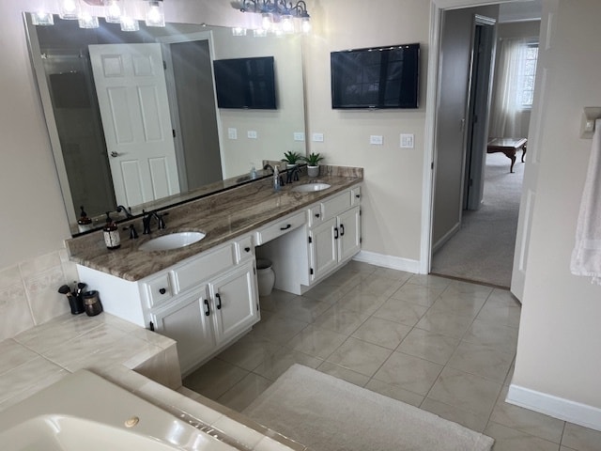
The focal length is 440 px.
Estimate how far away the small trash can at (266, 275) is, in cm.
350.6
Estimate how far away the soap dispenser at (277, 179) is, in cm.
359.4
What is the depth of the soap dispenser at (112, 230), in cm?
238.9
